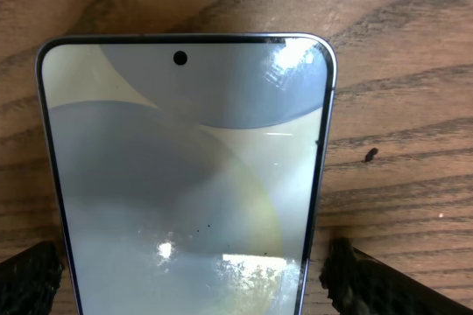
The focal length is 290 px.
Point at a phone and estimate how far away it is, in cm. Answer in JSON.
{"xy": [187, 115], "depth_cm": 7.4}
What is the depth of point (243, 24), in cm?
7.4
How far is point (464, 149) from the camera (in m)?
0.08
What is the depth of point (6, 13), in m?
0.07
